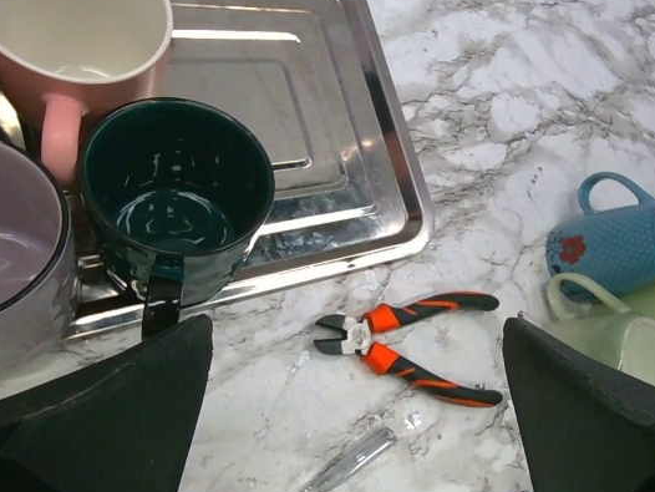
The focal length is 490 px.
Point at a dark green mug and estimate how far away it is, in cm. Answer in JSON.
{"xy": [177, 179], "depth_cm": 29.9}
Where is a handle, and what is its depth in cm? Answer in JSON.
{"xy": [384, 319], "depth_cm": 34.6}
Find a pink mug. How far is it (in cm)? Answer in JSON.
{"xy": [74, 33], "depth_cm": 27.0}
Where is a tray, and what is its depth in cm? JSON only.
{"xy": [277, 45], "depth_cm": 37.8}
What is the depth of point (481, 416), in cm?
38.9
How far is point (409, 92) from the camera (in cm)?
43.0
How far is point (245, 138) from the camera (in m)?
0.257
